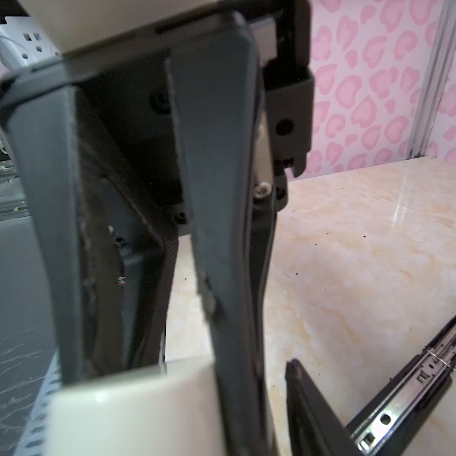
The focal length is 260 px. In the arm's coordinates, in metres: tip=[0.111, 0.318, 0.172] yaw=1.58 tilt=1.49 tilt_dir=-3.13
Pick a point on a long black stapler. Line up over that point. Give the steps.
Long black stapler: at (431, 355)
Where the gripper would land: (226, 374)
Error right in the image ~ 0.174 m
Error up in the image ~ 0.087 m
Image right, in the arm's axes = (cos(yaw), sin(yaw)) = (cos(1.58), sin(1.58)) = (-0.009, 1.000)
Image up, in the arm's axes = (-sin(yaw), cos(yaw)) = (-1.000, -0.009)
Move = error right * image right + error up * image up = 0.174 * (-0.009, 1.000) + 0.087 * (-1.000, -0.009) = (-0.089, 0.173) m
Goal = tip + move = (0.111, 0.318) + (-0.089, 0.173) = (0.022, 0.491) m
Distance to move = sqrt((-0.089)**2 + 0.173**2) = 0.195 m
Lined up to begin with (within 0.02 m)? 0.195 >= 0.02, so no
